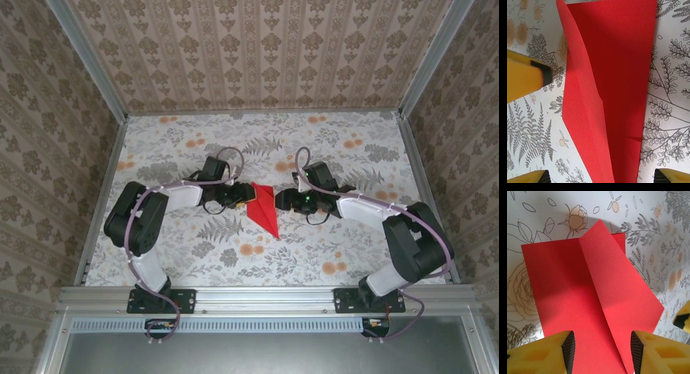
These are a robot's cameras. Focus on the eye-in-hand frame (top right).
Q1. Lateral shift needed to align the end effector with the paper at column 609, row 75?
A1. 0.6 centimeters right.

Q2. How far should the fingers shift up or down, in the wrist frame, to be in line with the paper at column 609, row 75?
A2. 2.8 centimeters up.

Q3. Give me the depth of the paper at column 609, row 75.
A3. 15.1 centimeters.

